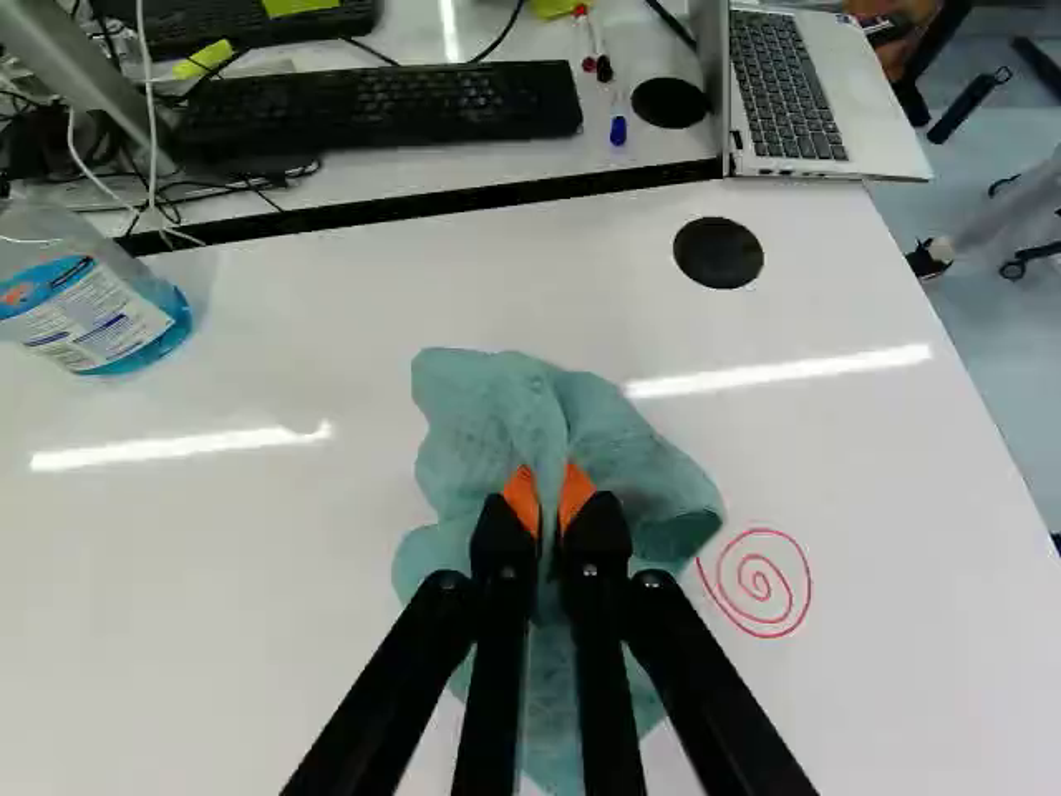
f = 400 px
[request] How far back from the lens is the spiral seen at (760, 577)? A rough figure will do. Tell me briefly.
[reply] That's 29 centimeters.
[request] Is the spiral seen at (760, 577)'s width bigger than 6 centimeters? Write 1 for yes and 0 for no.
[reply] 1
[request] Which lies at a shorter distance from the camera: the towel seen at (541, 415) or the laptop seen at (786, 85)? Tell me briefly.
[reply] The nearer one is the towel.
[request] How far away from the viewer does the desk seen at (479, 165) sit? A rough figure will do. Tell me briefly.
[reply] It's roughly 43 centimeters from the lens.
